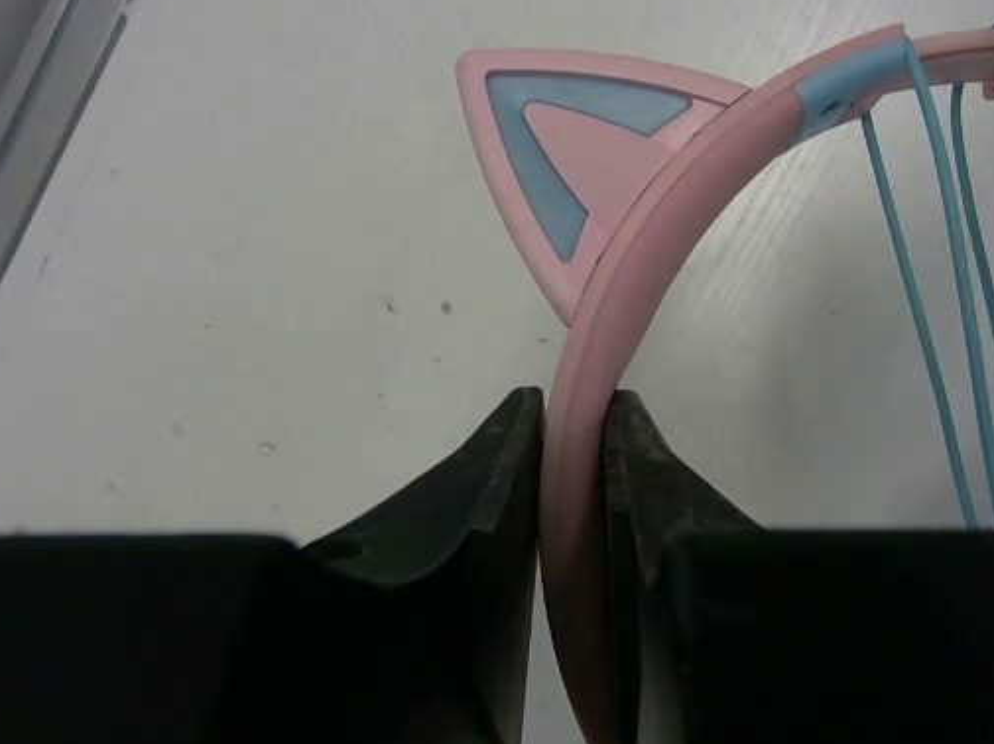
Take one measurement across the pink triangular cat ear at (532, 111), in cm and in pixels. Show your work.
Real span ≈ 3.9 cm
Opposite edges: (463, 58), (638, 192)
Span in the image = √((638 − 463)² + (192 − 58)²) = 220 px
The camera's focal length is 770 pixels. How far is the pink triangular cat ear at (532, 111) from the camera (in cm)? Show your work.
Depth = focal length × real span / span in the image = 770 × 3.9 / 220 = 13.7 cm
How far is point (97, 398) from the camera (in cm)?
36.5
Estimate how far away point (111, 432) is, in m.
0.36
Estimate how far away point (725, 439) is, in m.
0.34
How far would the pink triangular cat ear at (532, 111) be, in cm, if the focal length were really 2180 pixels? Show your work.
Depth = focal length × real span / span in the image = 2180 × 3.9 / 220 = 38.6 cm
